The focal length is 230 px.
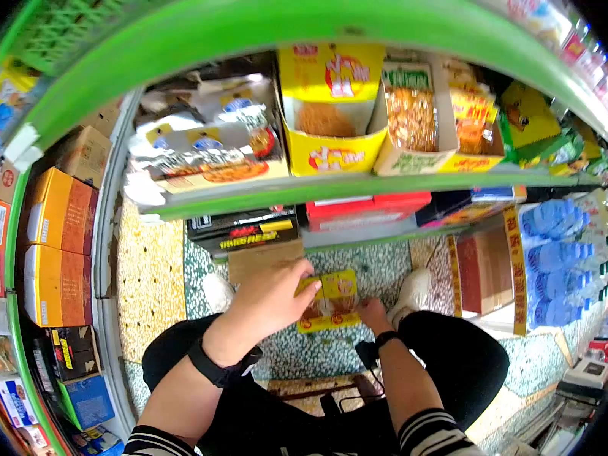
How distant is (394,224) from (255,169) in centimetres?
45.1

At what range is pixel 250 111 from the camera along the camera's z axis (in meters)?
0.244

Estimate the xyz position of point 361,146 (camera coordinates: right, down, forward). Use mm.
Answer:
(63, -89, 238)

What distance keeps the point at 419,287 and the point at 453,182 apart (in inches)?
16.94

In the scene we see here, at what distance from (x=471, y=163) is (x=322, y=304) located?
0.580 m

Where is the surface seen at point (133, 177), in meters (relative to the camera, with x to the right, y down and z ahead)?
(-0.266, -0.079, 0.288)

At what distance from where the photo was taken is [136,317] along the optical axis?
72.2 cm

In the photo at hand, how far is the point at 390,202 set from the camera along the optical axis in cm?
43.8

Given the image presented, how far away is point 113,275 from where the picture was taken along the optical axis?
0.736 metres

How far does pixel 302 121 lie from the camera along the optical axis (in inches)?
10.44

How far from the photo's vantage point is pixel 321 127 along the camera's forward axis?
272 mm

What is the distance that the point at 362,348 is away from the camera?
45.2 cm

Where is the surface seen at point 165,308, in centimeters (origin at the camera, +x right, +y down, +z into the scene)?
(-52.0, 30.7, 73.7)

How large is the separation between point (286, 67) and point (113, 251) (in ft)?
3.223

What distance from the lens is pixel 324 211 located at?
1.538 feet

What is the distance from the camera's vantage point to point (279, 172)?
0.319 metres

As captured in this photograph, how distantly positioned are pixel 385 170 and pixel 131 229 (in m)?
0.986

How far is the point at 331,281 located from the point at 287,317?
1.554ft
